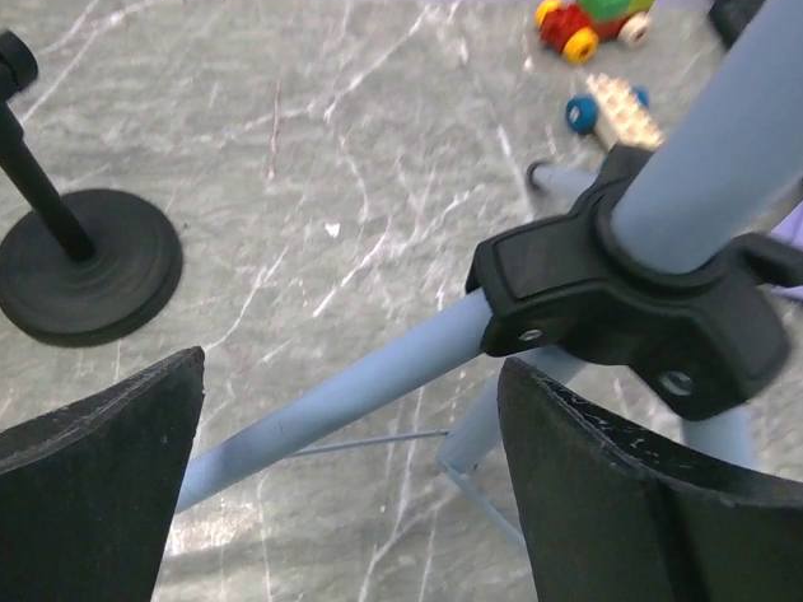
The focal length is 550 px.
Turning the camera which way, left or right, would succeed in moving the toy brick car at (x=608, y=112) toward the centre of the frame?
right
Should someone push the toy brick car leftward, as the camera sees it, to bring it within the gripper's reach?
yes
